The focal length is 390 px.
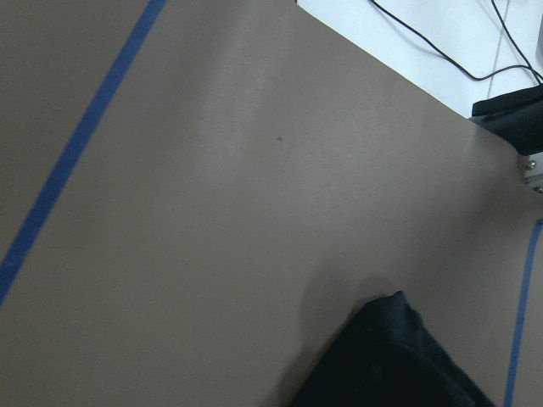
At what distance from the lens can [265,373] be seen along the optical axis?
268 mm

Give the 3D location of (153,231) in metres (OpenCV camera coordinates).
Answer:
(-0.076, 0.017, 0.256)

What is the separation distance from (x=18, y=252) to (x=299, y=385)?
7.79 inches

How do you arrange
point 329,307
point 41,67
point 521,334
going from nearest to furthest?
point 41,67 → point 329,307 → point 521,334

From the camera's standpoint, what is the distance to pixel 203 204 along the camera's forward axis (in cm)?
27.1

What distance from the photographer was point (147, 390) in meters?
0.24

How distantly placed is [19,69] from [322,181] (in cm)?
21.7

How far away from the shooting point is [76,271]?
9.26 inches

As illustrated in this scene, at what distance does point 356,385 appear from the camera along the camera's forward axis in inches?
10.66

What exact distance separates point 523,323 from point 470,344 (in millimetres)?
72

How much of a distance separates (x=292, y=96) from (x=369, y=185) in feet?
0.32

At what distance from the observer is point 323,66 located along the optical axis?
0.33 meters

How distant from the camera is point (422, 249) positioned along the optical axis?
337 mm

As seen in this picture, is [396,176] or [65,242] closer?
[65,242]

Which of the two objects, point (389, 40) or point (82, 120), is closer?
point (82, 120)

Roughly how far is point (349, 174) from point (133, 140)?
6.54 inches

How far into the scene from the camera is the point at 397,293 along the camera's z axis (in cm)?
31.1

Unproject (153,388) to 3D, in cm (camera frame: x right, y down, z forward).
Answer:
(-7.3, 11.2, 24.1)

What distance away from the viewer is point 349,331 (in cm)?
28.9

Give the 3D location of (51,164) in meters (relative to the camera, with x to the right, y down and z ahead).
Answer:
(-0.134, -0.025, 0.239)

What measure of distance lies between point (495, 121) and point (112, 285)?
40.8 cm

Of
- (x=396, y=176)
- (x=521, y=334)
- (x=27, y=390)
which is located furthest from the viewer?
(x=521, y=334)

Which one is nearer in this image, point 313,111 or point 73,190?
point 73,190
